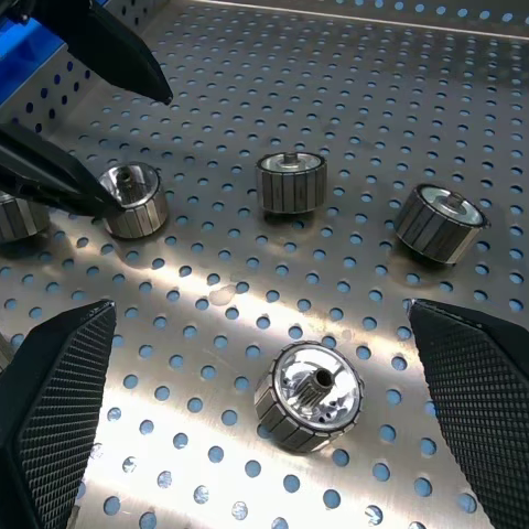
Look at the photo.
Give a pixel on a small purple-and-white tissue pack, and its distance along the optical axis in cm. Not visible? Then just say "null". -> null
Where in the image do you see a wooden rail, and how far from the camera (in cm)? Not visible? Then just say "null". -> null
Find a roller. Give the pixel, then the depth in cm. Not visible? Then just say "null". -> (312, 395), 16 cm
